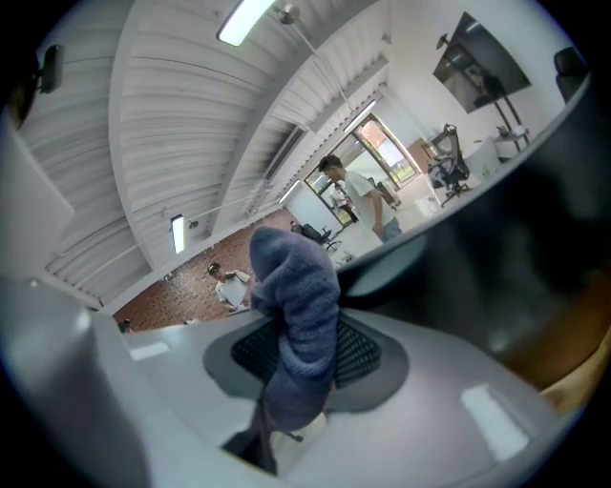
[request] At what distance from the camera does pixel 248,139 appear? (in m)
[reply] 1.866
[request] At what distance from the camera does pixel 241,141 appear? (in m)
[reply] 1.923
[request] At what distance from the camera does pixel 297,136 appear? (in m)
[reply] 2.573
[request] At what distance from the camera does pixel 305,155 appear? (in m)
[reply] 4.473
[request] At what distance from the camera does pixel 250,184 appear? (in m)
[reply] 3.494
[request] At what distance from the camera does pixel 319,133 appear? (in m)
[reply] 3.731
